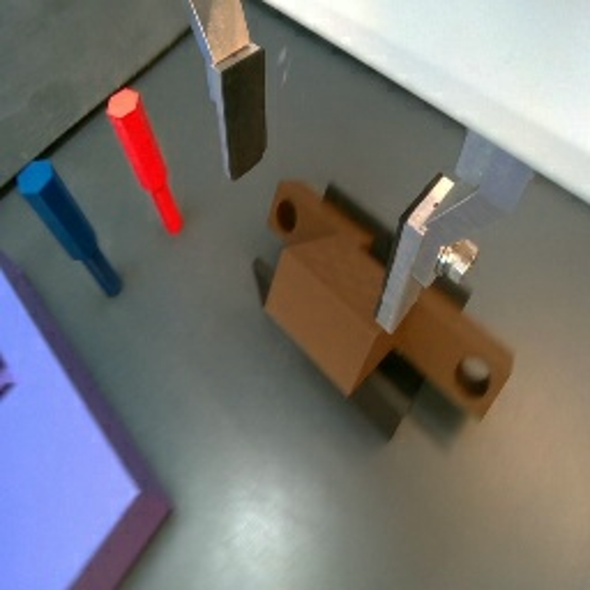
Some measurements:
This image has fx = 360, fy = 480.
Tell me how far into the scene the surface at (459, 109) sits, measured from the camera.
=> roughly 6.9cm
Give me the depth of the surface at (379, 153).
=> roughly 34.1cm
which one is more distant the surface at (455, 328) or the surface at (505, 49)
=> the surface at (455, 328)
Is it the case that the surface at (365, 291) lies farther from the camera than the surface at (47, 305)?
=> no
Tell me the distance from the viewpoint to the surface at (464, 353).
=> roughly 21.5cm
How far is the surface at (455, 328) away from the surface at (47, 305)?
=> roughly 32.0cm
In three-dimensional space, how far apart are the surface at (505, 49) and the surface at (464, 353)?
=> roughly 17.8cm
